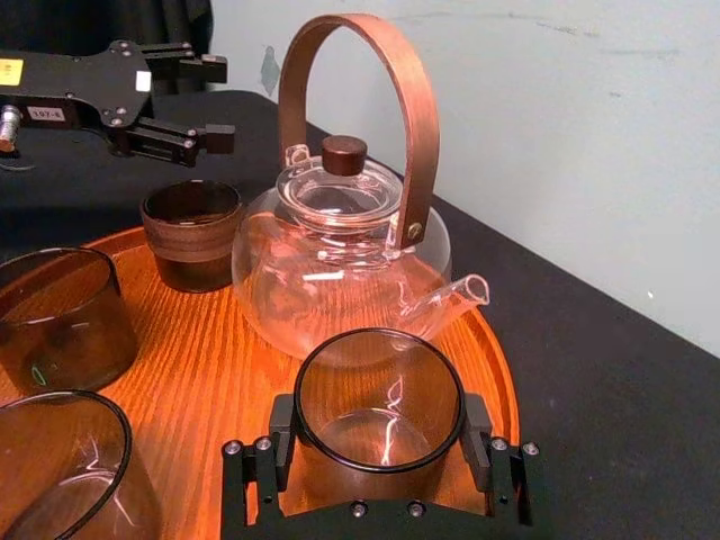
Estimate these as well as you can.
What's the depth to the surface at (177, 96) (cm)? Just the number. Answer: 75.0
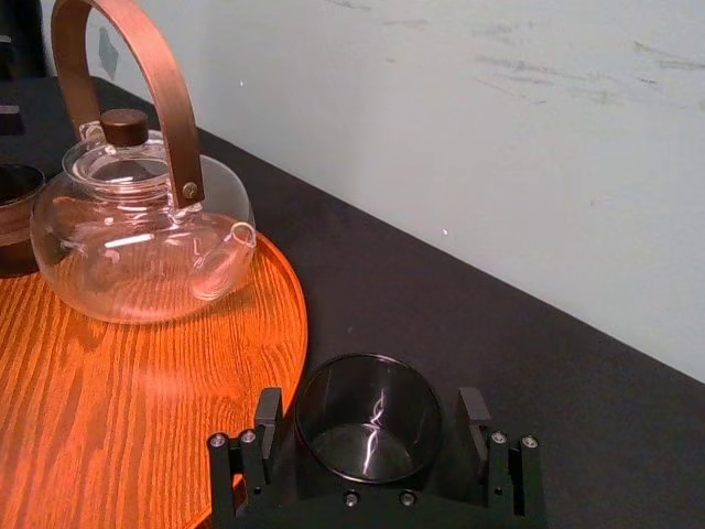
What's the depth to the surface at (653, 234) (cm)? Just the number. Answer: 28.6
